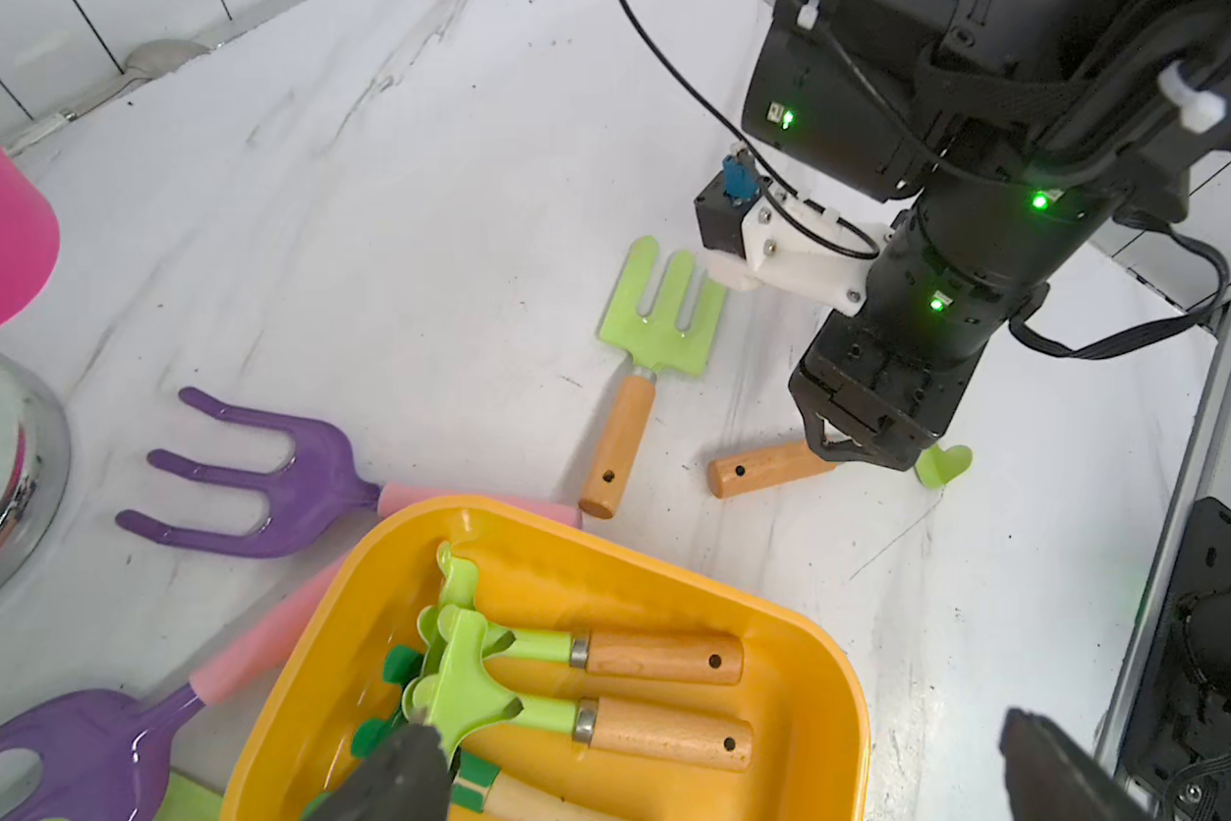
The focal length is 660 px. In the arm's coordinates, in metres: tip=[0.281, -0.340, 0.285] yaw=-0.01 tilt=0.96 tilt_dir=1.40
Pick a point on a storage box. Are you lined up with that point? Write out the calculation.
Storage box: at (802, 811)
Where the gripper would land, going straight down: (582, 737)
Gap right in the picture ≈ 0.108 m
Gap up in the picture ≈ -0.030 m
Picture right, in the arm's axes = (cos(yaw), sin(yaw)) = (cos(-0.01), sin(-0.01)) = (1.000, -0.010)
Picture up, in the arm's axes = (-sin(yaw), cos(yaw)) = (0.010, 1.000)
Move = gap right · picture right + gap up · picture up = 0.108 · (1.000, -0.010) + (-0.030) · (0.010, 1.000) = (0.108, -0.031) m
New position = tip + move = (0.281, -0.340) + (0.108, -0.031) = (0.389, -0.371) m
Length of the move = √(0.108² + (-0.031)²) = 0.112 m
Lined up (within 0.02 m)? 0.112 ≥ 0.02, so no
